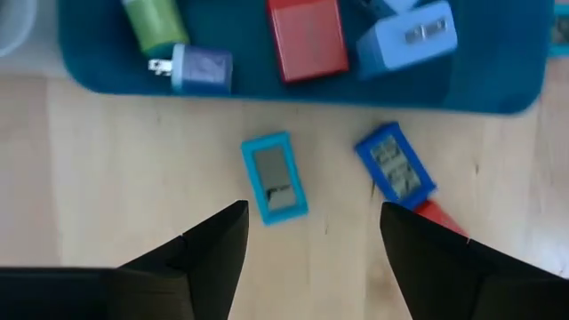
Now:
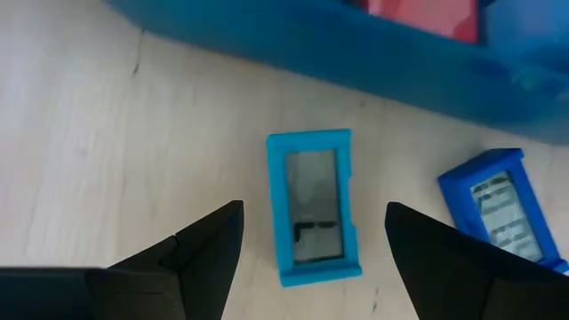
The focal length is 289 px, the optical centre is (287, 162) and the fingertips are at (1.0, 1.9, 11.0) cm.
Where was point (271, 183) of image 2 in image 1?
[247, 170]
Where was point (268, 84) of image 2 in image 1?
[235, 110]
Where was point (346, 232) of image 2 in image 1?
[296, 190]
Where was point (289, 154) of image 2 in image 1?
[254, 151]
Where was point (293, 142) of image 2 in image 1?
[255, 145]
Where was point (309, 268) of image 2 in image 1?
[278, 214]
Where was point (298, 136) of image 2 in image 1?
[257, 141]
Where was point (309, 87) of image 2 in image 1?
[260, 107]
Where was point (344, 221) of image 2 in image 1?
[294, 185]
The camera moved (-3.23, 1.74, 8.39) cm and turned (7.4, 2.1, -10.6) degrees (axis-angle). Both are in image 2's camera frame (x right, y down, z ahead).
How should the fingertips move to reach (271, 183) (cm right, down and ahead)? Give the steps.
Same point in image 1: (247, 170)
Lens distortion: small
Without the rotation = (247, 170) rotated by (-7.4, -2.1, 10.6) degrees = (231, 199)
Parallax in x = 231 − 271 = -40 px
Pixels from centre = 231 − 287 = -56 px
Depth = (focal length × move right − pixels from centre × move ahead) ÷ parallax = (289 × (-3.23) − (-56) × 8.39) ÷ (-40) = (-933.47 − (-469.84)) ÷ (-40) = -463.63 ÷ (-40) = 11.6 cm
Right of the camera = (x − centre x) × depth ÷ focal length = (271 − 287) × 11.6 ÷ 289 = -0.6 cm
Down from the camera = (y − centre y) × depth ÷ focal length = (183 − 162) × 11.6 ÷ 289 = 0.8 cm
From the fingertips = (right, down, depth) − fingertips = (-0.6, 0.8, 11.6) − (1.0, 1.9, 11.0) = (-1.6, -1.1, 0.6) cm
Is that point where the fingertips would close? maybe
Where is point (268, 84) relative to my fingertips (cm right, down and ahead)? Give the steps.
Same point in image 1: (235, 110)
Lens distortion: small
Without the rotation = (235, 110) rotated by (-7.4, -2.1, 10.6) degrees = (232, 138)
Parallax in y = 138 − 84 = 54 px
Pixels from centre = 138 − 162 = -24 px
Depth = (focal length × move down − pixels from centre × move ahead) ÷ parallax = (289 × 1.74 − (-24) × 8.39) ÷ 54 = (502.86 − (-201.36)) ÷ 54 = 704.22 ÷ 54 = 13.0 cm
Right of the camera = (x − centre x) × depth ÷ focal length = (268 − 287) × 13.0 ÷ 289 = -0.9 cm
Down from the camera = (y − centre y) × depth ÷ focal length = (84 − 162) × 13.0 ÷ 289 = -3.5 cm
From the fingertips = (right, down, depth) − fingertips = (-0.9, -3.5, 13.0) − (1.0, 1.9, 11.0) = (-1.9, -5.4, 2.0) cm
Is that point where the fingertips would close? no
